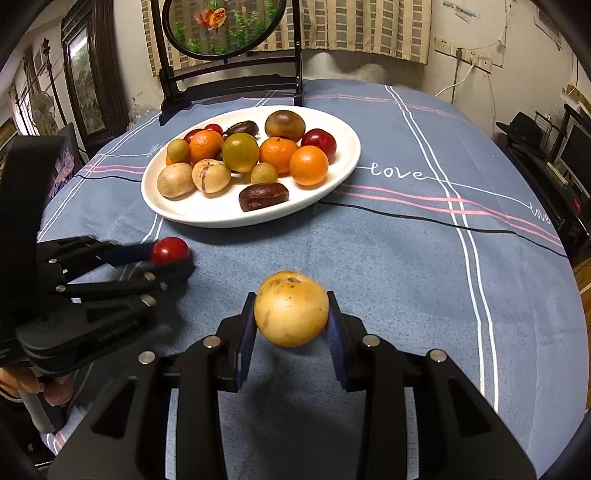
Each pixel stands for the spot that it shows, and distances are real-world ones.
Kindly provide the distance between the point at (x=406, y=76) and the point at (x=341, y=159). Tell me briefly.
Roughly 39.7 in.
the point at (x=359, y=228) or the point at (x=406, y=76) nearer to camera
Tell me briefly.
The point at (x=359, y=228), it seems.
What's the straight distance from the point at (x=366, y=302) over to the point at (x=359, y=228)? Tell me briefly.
roughly 2.7 in
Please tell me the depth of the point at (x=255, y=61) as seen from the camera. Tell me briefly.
Close to 15.3 in.
